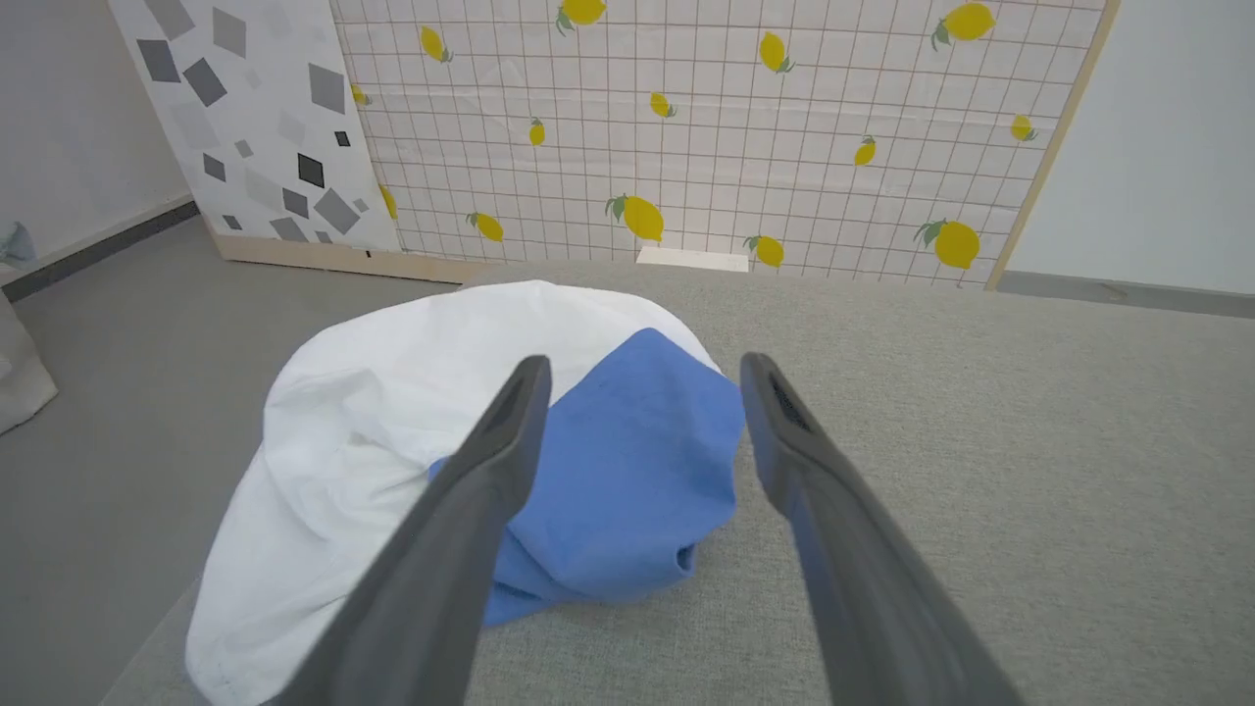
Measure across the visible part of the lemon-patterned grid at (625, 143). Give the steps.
Physical size ≈ 125.3 cm
Edges: (368, 143), (1048, 143)
Apparent size = 1048 - 368 = 680 px
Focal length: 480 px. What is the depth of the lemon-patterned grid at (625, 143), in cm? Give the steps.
Depth = focal length * physical size / apparent size = 480 * 125.3 / 680 = 88.4 cm
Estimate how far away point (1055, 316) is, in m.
0.394
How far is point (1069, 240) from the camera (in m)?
1.013
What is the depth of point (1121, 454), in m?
0.266
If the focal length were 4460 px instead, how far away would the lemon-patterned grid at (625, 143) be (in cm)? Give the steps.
Depth = focal length * physical size / apparent size = 4460 * 125.3 / 680 = 821.8 cm
